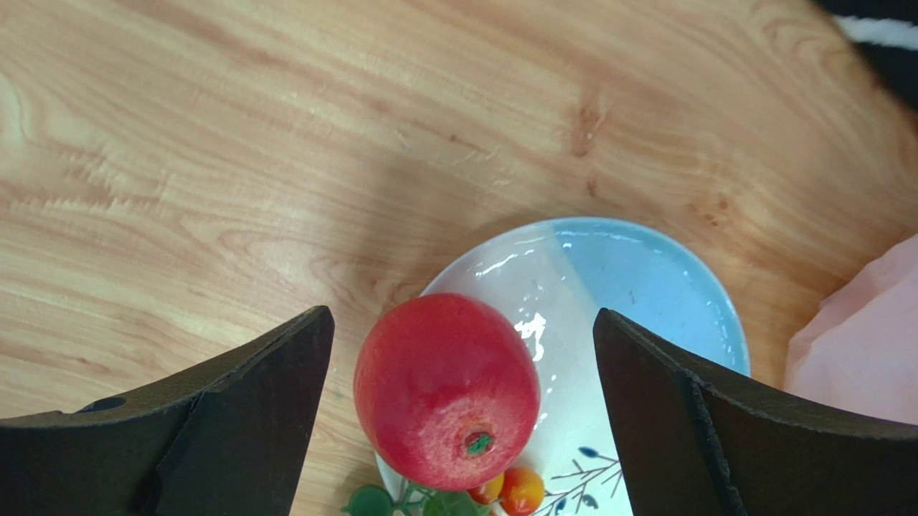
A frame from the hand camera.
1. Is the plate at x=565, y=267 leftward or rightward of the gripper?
Right
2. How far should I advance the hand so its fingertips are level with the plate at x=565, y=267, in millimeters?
71 mm
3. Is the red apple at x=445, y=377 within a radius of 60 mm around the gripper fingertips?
Yes
